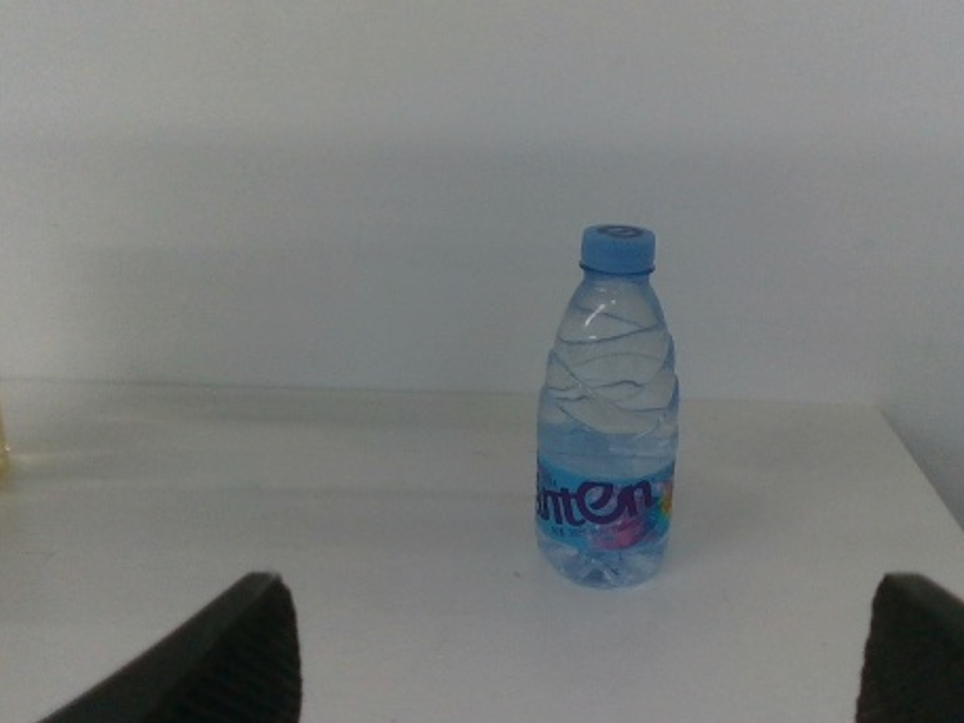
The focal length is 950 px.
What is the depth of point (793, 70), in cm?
59.0
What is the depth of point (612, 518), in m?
0.439
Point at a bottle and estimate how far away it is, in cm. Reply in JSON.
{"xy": [609, 392], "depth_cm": 42.7}
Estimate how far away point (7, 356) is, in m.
0.685
